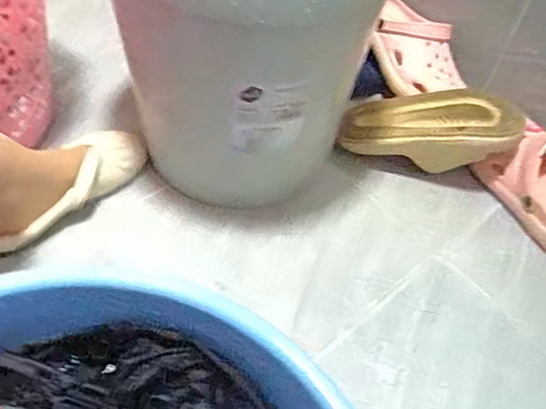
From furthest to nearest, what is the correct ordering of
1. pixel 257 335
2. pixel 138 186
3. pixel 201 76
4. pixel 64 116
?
pixel 64 116
pixel 138 186
pixel 201 76
pixel 257 335

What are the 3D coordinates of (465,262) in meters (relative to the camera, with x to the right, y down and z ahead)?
(0.253, 0.076, 0.721)

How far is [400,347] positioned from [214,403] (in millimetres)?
263

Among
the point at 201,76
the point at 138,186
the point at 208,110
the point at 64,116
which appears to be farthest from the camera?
the point at 64,116

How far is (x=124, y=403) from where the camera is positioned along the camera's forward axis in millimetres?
463

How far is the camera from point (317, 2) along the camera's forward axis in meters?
0.465

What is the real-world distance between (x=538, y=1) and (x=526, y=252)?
1.219 ft

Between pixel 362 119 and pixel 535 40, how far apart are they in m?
0.297

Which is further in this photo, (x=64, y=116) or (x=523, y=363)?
(x=64, y=116)

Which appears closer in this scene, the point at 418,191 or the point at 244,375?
the point at 244,375

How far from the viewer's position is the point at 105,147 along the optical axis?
73.5 centimetres

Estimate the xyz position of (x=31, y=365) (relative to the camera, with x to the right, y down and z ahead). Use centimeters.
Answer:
(-21.0, 14.0, 47.8)

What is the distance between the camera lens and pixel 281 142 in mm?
649

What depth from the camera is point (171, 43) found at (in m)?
0.527

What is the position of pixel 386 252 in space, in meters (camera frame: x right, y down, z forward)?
(0.148, 0.062, 0.717)

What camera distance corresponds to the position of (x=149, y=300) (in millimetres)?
467

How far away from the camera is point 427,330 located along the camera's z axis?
65.5 centimetres

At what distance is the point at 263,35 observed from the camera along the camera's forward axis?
48.0 centimetres

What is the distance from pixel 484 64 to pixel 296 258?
496mm

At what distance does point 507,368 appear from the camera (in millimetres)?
636

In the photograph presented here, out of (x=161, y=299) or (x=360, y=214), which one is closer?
(x=161, y=299)

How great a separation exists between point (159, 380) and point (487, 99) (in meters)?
0.596

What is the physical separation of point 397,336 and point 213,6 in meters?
0.420
